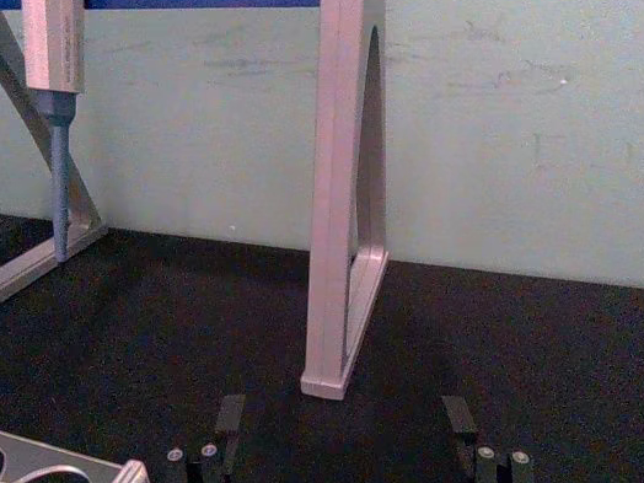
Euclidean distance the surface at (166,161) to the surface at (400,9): 24.3 cm
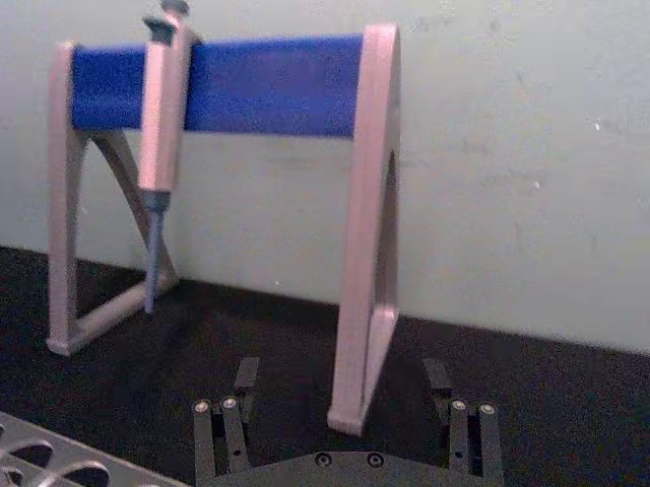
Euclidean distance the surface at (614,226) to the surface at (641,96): 10.7 cm
